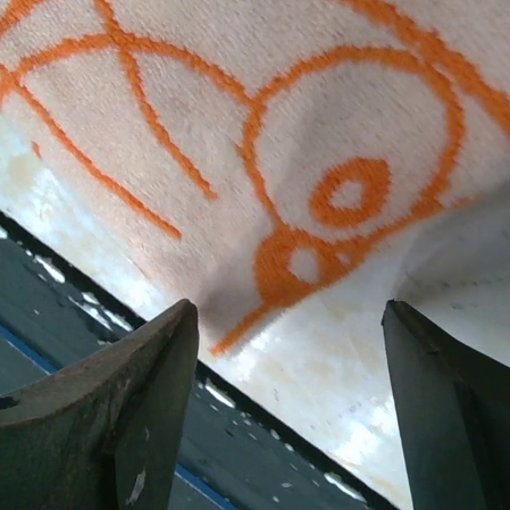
Input: fingertips to the pale terry cloth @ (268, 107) under 10 cm?
Output: yep
